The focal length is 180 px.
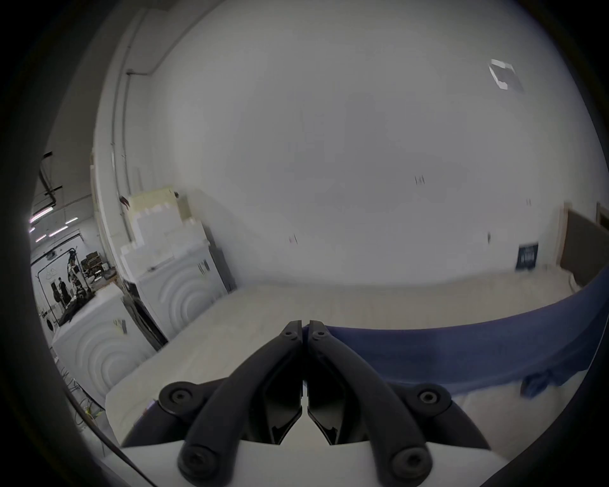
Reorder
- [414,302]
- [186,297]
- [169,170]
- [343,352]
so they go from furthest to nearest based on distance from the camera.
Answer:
[169,170]
[186,297]
[414,302]
[343,352]

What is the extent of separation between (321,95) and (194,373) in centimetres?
120.3

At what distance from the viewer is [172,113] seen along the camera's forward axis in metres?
0.954

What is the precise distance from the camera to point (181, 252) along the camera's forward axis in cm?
92.2

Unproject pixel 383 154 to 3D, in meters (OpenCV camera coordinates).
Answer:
(0.306, -0.350, 0.601)

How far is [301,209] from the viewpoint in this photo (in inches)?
33.12

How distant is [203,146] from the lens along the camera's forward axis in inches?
37.38

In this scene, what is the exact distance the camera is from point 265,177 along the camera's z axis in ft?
2.804

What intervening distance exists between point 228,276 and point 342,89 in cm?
137.6

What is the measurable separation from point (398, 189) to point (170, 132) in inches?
68.08

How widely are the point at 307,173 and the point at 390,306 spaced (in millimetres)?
656

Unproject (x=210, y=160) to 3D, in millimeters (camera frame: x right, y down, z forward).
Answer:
(-602, -532, 965)

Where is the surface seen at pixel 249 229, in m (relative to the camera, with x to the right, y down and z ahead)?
(-0.327, -0.089, 1.027)

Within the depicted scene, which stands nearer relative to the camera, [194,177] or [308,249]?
[308,249]

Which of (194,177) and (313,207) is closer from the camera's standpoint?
(313,207)

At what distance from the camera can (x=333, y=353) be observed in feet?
0.235

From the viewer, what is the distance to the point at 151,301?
0.678m

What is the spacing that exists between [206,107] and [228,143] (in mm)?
372

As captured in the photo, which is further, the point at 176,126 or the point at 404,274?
the point at 176,126

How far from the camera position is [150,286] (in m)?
0.691

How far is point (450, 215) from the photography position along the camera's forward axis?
565 millimetres

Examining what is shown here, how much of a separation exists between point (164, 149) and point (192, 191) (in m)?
0.624

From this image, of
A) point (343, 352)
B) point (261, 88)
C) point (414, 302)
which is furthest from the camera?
point (261, 88)
